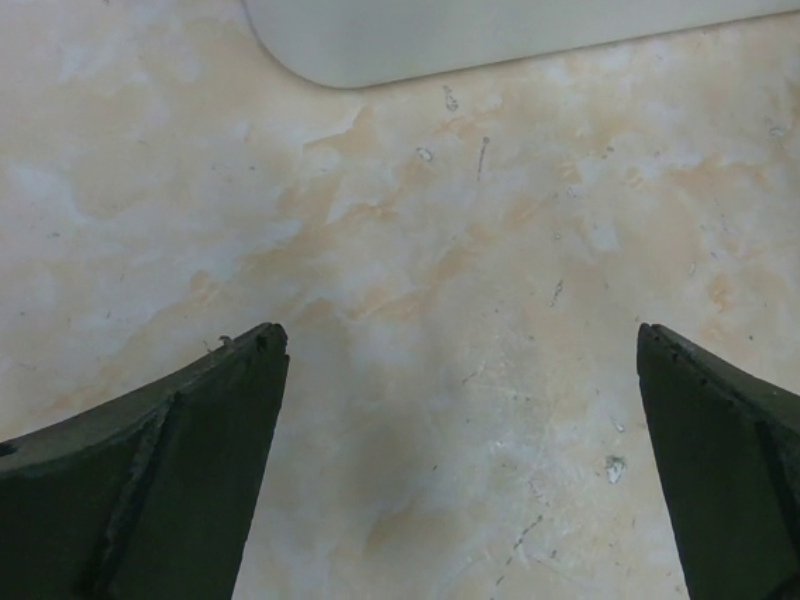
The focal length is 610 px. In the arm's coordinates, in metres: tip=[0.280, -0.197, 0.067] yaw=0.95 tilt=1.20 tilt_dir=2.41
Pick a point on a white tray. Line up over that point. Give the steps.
White tray: at (380, 4)
Where the gripper would land: (413, 371)
Error right in the image ≈ -0.024 m
Error up in the image ≈ 0.091 m
Image right, in the arm's axes = (cos(yaw), sin(yaw)) = (cos(0.95), sin(0.95)) = (0.582, 0.813)
Image up, in the arm's axes = (-sin(yaw), cos(yaw)) = (-0.813, 0.582)
Move = error right * image right + error up * image up = -0.024 * (0.582, 0.813) + 0.091 * (-0.813, 0.582) = (-0.088, 0.033) m
Goal = tip + move = (0.280, -0.197) + (-0.088, 0.033) = (0.192, -0.164) m
Distance to move = sqrt((-0.088)^2 + 0.033^2) = 0.094 m
Lined up before the move (within 0.02 m)? 0.094 >= 0.02, so no
